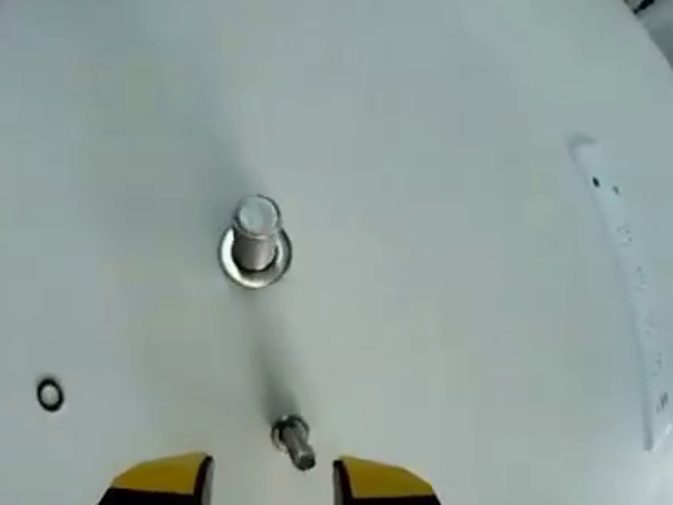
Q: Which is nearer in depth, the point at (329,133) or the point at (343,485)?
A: point at (343,485)
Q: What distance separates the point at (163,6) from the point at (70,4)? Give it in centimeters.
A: 9.3
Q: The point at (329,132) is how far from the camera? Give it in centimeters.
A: 23.4
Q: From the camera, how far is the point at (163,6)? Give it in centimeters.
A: 24.0
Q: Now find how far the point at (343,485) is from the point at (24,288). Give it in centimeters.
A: 20.1
